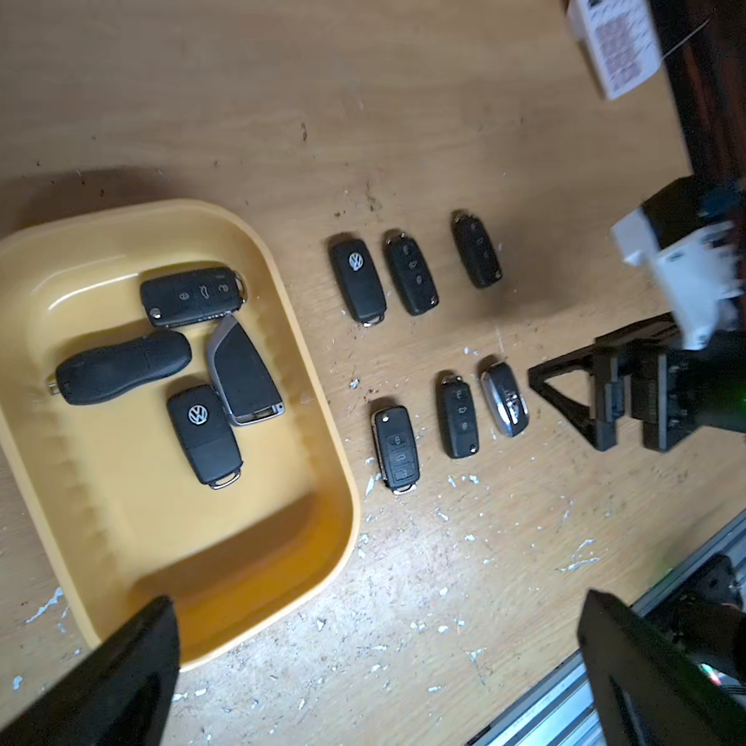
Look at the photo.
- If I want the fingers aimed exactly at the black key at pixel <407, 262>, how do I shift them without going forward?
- right: 3.0 cm, up: 0.5 cm
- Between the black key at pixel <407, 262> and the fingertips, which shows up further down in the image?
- the fingertips
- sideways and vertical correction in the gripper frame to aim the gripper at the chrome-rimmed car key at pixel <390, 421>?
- right: 1.4 cm, down: 10.3 cm
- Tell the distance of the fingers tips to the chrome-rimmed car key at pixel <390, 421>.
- ~26.1 cm
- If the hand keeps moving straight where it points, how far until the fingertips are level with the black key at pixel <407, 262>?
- ~31.5 cm
